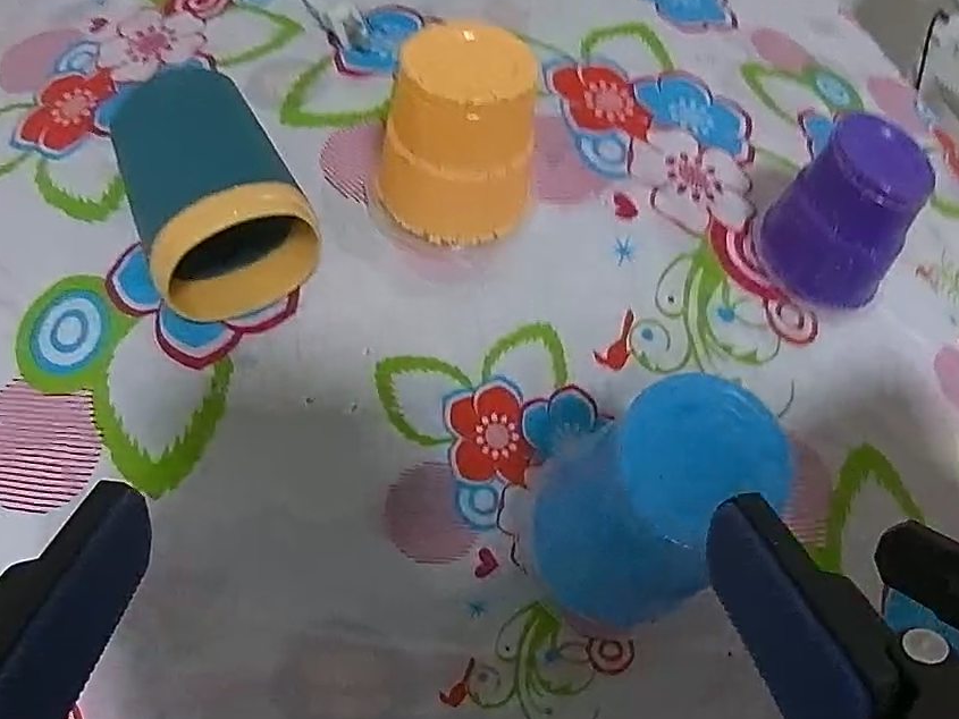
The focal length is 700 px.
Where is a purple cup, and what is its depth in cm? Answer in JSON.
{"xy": [848, 210], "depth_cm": 25.1}
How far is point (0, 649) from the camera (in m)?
0.06
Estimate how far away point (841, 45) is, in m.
0.44
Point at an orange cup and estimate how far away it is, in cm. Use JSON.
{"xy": [459, 136], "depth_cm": 25.2}
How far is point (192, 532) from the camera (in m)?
0.23
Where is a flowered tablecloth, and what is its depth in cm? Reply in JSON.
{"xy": [303, 499], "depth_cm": 23.7}
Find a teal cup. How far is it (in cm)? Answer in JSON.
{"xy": [212, 193], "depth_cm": 24.0}
